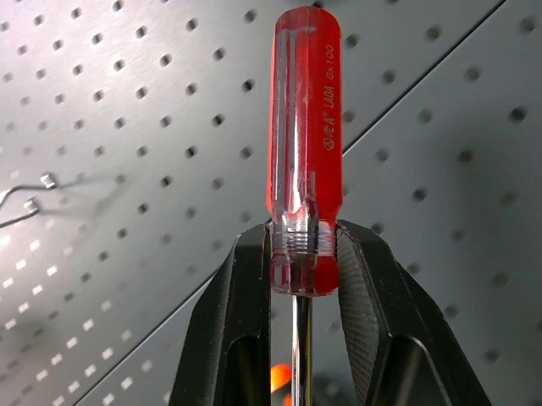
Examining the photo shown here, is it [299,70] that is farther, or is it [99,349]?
[99,349]

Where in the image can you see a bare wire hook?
(31, 207)

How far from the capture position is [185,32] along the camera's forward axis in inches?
7.83

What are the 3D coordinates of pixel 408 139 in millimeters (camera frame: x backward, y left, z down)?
(-164, -69, -33)

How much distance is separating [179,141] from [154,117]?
2.4 cm

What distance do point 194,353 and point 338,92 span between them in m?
0.09

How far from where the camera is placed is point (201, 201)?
0.689 ft

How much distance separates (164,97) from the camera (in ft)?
0.69

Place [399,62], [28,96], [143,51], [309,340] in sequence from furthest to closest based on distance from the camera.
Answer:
1. [28,96]
2. [143,51]
3. [399,62]
4. [309,340]

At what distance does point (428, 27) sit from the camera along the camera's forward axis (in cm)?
15.6

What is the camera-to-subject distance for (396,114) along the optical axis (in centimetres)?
16.5

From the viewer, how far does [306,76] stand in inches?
4.04

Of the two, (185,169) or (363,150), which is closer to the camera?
(363,150)

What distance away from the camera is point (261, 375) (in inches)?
2.45

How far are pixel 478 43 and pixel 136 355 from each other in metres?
0.28

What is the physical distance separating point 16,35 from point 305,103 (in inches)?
10.47

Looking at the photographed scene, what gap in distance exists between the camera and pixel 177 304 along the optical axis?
226mm

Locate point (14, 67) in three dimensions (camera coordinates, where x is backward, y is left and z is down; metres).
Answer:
(-0.252, 0.194, -0.106)
